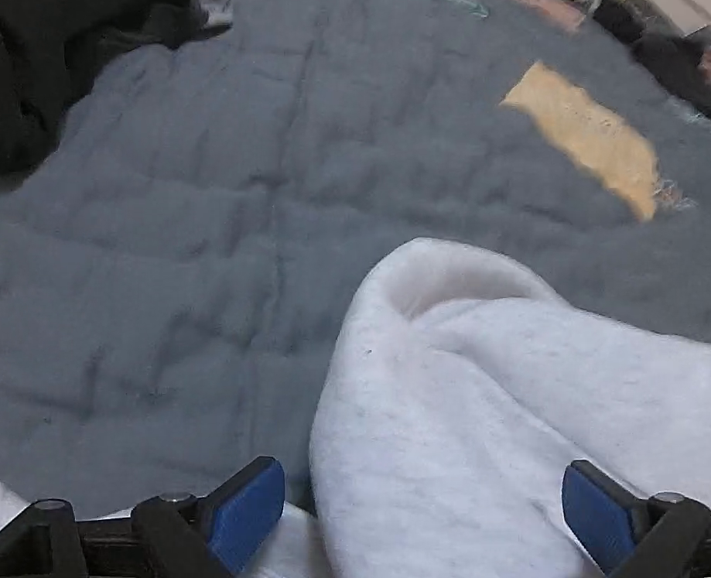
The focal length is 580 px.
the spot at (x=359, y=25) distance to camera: 519 mm
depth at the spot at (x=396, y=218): 338 mm
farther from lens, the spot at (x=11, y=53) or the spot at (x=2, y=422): The spot at (x=11, y=53)
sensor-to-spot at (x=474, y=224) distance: 364 mm
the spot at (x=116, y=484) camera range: 182 mm
